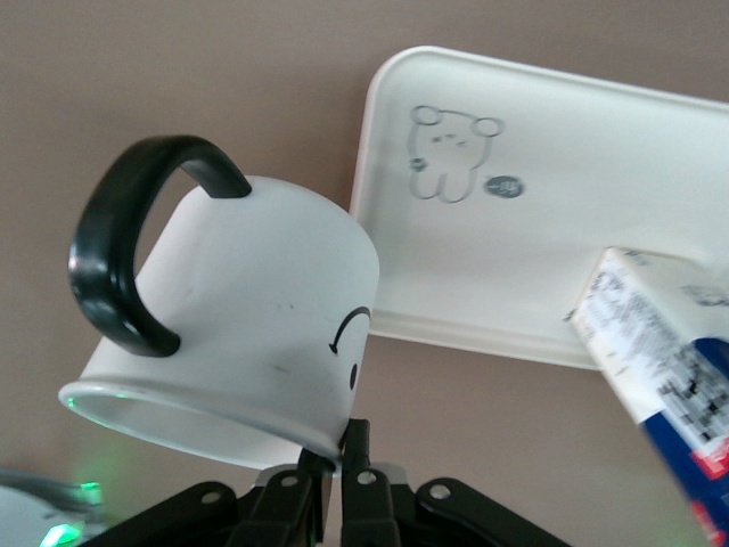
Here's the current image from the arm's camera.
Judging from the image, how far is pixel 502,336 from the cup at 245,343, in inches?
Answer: About 12 in, straight-line.
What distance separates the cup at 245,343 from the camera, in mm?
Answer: Approximately 125 mm.
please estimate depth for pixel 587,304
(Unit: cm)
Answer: 35 cm or so.
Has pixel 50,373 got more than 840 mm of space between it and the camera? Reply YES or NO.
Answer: NO
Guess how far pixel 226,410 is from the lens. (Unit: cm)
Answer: Looks like 12 cm.
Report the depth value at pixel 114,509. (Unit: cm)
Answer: I'd estimate 56 cm.
